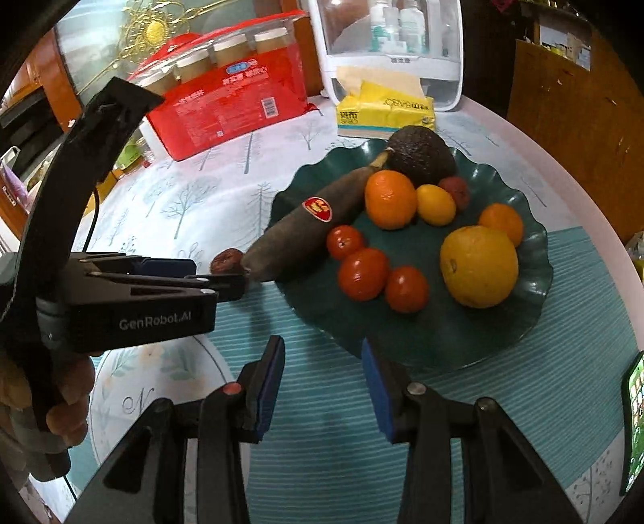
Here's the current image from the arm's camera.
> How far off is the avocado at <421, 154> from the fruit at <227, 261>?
Roughly 18.2 cm
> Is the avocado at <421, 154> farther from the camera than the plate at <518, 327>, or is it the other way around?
The avocado
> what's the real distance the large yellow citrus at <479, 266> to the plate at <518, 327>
Roughly 4.9 cm
